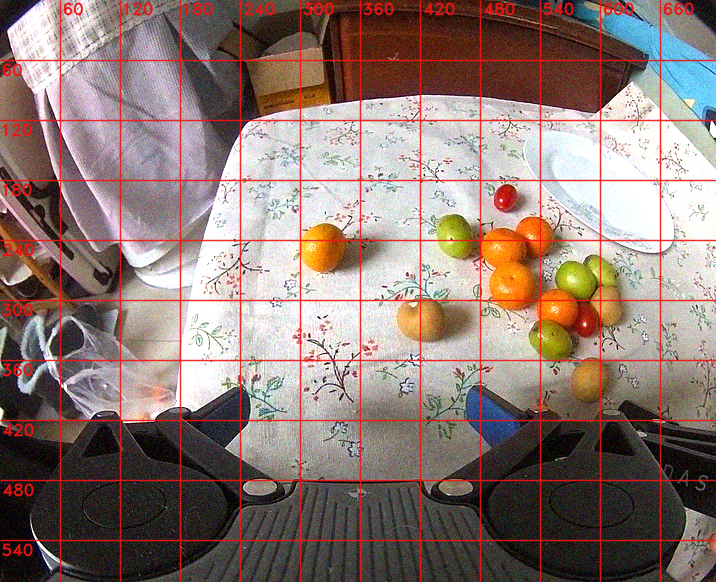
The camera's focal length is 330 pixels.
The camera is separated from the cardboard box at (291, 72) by forty-four centimetres.
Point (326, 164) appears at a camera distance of thirty-two centimetres.
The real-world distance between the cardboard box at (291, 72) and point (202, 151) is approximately twenty centimetres.
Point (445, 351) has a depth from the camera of twenty centimetres.
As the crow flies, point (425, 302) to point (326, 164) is twenty centimetres.
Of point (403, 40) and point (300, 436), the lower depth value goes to point (300, 436).
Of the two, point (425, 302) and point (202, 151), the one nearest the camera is point (425, 302).
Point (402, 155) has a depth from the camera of thirty-two centimetres.
